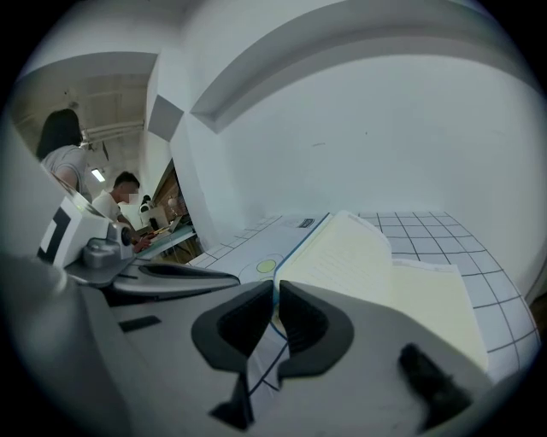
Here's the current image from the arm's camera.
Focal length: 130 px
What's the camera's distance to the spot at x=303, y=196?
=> 551mm.
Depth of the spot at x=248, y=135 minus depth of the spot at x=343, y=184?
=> 144mm.
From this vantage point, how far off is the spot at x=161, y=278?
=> 68mm.
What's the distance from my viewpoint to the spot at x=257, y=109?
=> 504mm.
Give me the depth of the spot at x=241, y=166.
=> 686mm.
